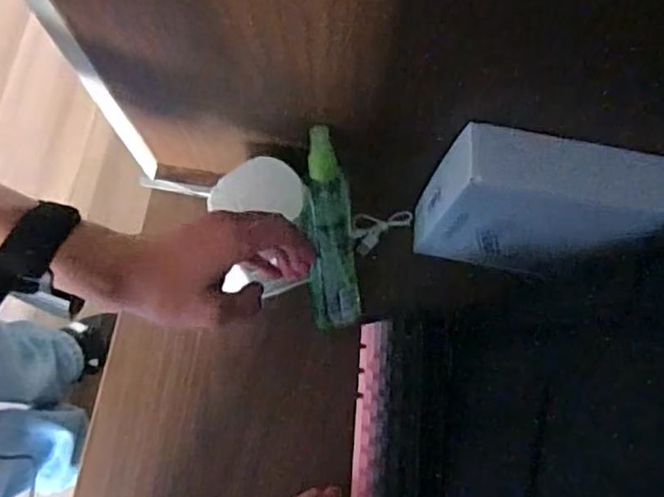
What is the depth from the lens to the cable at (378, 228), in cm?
65.5
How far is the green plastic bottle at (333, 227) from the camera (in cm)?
54.7
